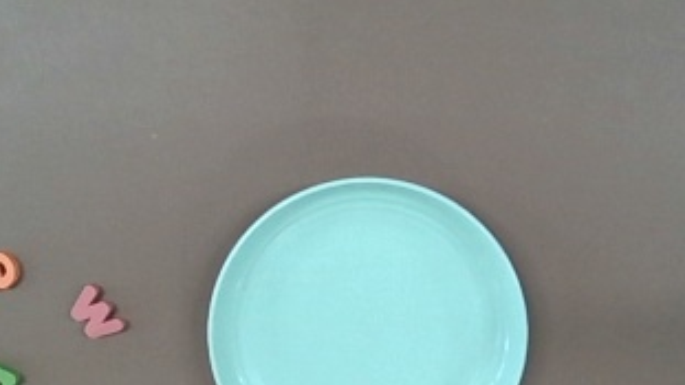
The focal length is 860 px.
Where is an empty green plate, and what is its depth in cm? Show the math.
Location: (366, 333)
Edge pixels: (208, 332), (527, 332)
Size in the image = 527 − 208 = 319 px
Real size ≈ 19.8 cm
Distance from the camera = focal length × real size / size in the image = 860 × 19.8 / 319 = 53.4 cm
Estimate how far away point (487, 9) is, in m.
0.517
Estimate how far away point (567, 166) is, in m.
0.532
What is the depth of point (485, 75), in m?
0.524
